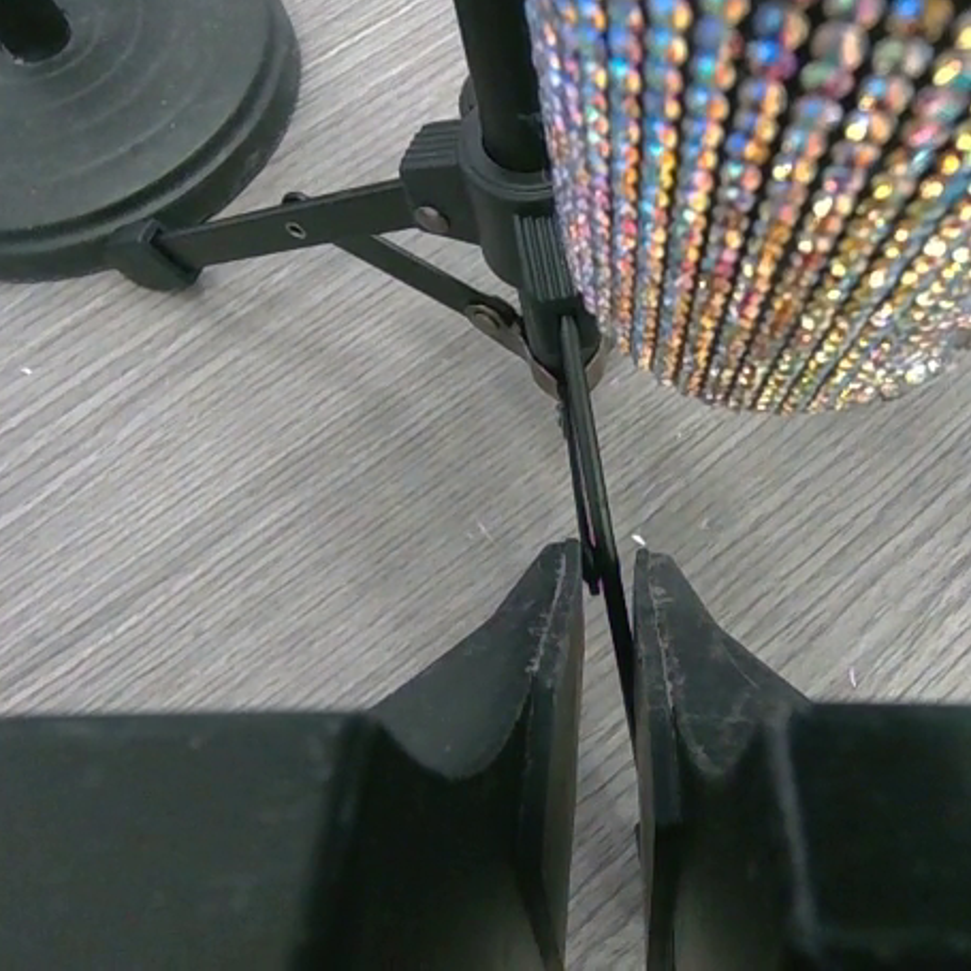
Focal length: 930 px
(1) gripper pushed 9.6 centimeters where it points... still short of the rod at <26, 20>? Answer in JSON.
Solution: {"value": true}
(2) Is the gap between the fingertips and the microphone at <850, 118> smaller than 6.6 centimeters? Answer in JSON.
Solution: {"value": false}
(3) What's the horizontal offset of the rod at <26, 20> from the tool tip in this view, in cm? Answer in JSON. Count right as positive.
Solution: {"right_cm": -13.2}
